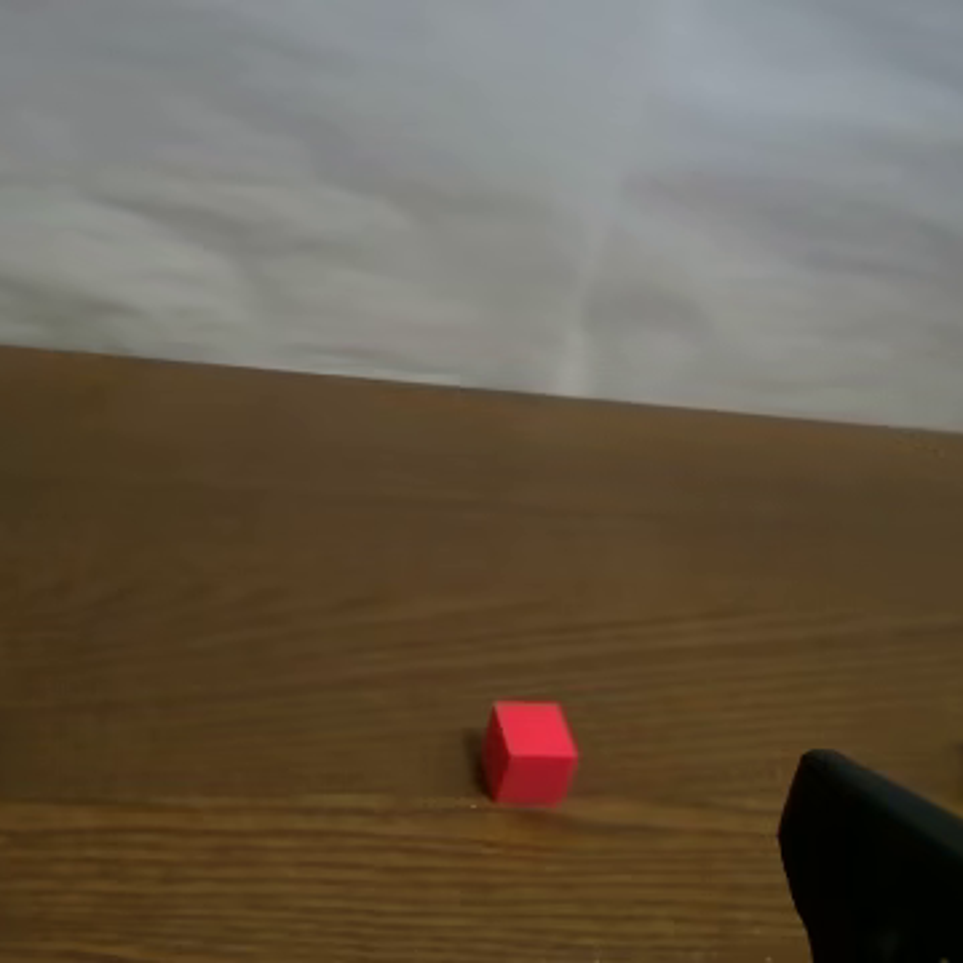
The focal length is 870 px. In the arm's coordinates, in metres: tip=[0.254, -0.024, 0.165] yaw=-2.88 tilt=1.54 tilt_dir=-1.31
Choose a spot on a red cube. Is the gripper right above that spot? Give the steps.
Red cube: pixel (525, 750)
Going straight down, the gripper lands: below the image
Gap right in the image ≈ 0.073 m
Gap up in the image ≈ 0.163 m
Image right, in the arm's axes = (cos(yaw), sin(yaw)) = (cos(-2.88), sin(-2.88)) = (-0.966, -0.259)
Image up, in the arm's axes = (-sin(yaw), cos(yaw)) = (0.259, -0.966)
Move = gap right × image right + gap up × image up = 0.073 × (-0.966, -0.259) + 0.163 × (0.259, -0.966) = (-0.028, -0.176) m
Target = tip + move = (0.254, -0.024) + (-0.028, -0.176) = (0.226, -0.200) m
Distance to move = √((-0.028)² + (-0.176)²) = 0.178 m
Lined up (within 0.02 m)? 0.178 ≥ 0.02, so no
